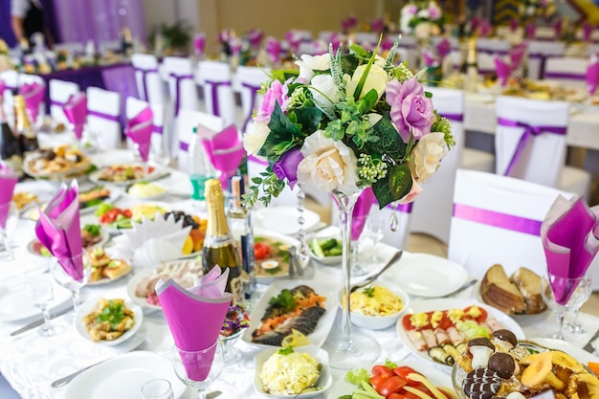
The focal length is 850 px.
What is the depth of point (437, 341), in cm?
194.1
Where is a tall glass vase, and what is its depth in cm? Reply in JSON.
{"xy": [346, 338], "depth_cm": 199.8}
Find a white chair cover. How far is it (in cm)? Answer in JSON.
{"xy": [445, 177], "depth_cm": 385.5}
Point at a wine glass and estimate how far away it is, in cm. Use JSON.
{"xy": [561, 296], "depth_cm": 197.2}
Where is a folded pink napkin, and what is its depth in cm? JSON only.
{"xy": [196, 316], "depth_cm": 167.7}
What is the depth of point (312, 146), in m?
1.737
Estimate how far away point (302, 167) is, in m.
1.738
